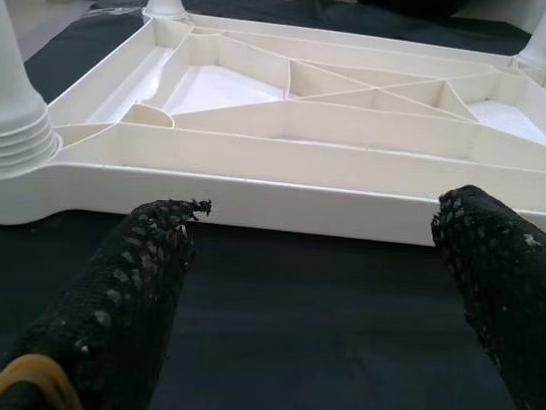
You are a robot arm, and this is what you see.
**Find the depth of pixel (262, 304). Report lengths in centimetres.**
21.1cm

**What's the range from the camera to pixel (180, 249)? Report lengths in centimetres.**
8.8cm

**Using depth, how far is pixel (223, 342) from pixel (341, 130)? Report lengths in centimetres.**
19.1cm

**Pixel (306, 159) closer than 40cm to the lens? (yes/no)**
yes

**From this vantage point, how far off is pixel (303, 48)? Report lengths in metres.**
0.455m

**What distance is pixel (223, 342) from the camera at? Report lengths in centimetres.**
19.2cm

